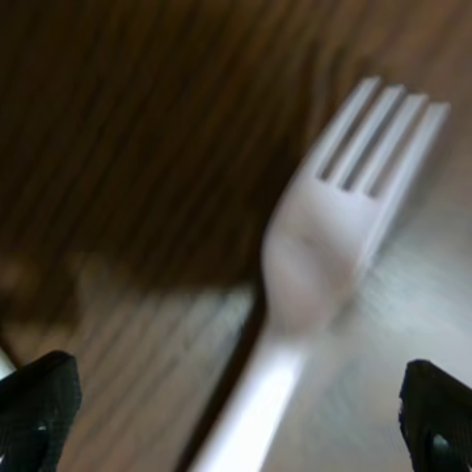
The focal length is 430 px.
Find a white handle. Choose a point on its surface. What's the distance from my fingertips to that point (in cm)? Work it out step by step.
Where the fingertips would meet: at (236, 390), depth ~ 9.5 cm
White handle: at (236, 446), depth ~ 12.8 cm
Forward = object depth - fingertip depth = 12.8 - 9.5 = 3.3 cm
Right of the fingertips ~ 0.0 cm
Down from the fingertips ~ 2.9 cm
Straight-line distance = sqrt(forward**2 + right**2 + down**2) = sqrt(3.3**2 + 0.0**2 + 2.9**2) = 4.4 cm
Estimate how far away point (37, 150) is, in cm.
9.9
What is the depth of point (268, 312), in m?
0.116
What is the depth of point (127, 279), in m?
0.111
